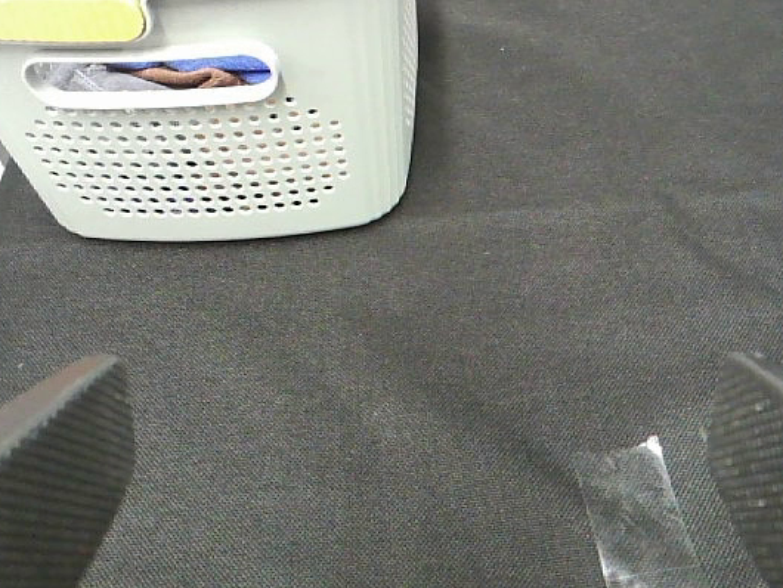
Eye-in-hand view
Q1. Exercise: find the lateral displacement from the fingertips to the basket located at (x=219, y=144). I need it in cm.
A1. left by 10.7

Q2. How far does the basket located at (x=219, y=144) lie from the point of view of this shot in cm? Leave out the unit.
A2. 39.5

